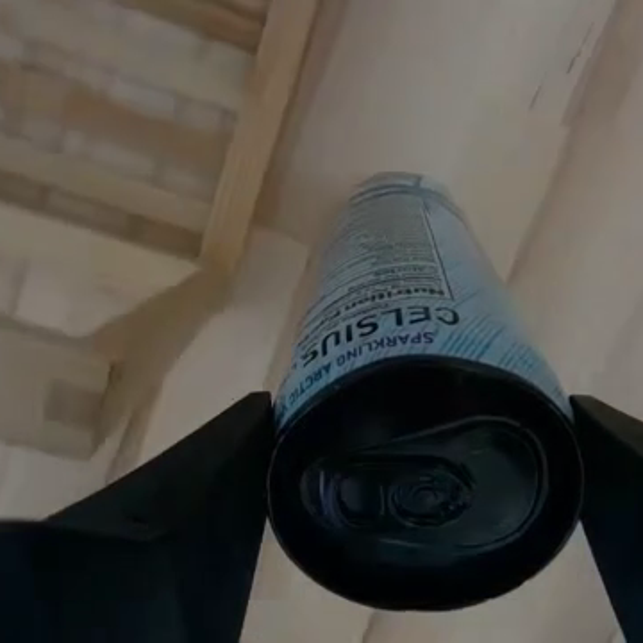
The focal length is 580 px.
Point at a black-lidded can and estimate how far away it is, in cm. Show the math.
Location: (425, 490)
Edge pixels: (287, 379), (569, 410)
Size in the image = sqrt((569 - 287)^2 + (410 - 379)^2) = 284 px
Real size ≈ 4.9 cm
Depth = focal length * real size / size in the image = 580 * 4.9 / 284 = 10.0 cm
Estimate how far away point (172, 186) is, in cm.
24.9
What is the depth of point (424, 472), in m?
0.10
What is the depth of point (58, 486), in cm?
27.0
